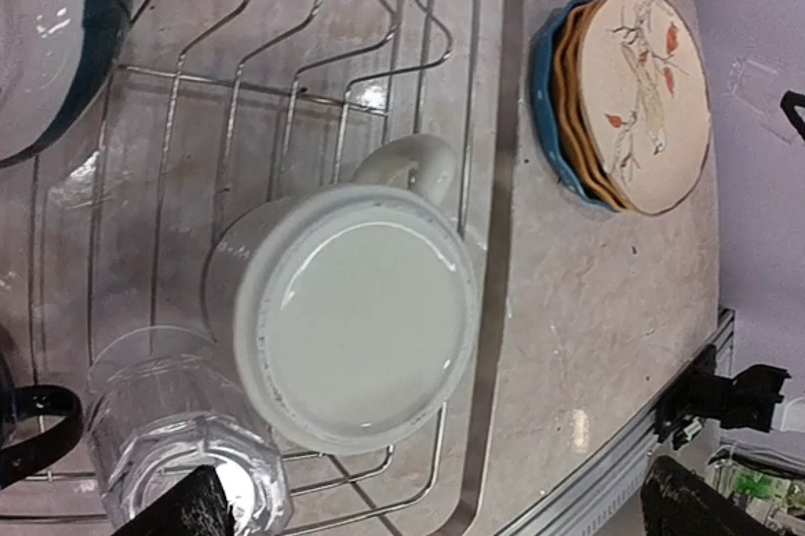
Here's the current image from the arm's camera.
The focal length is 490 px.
If the camera pans steadily, which direction, right or left, keeps the dish rack near <97, 225> in view the longest?
left
If every pixel's y were replaced by height minus y, which side would the dish rack near <97, 225> land on, left or right?
left
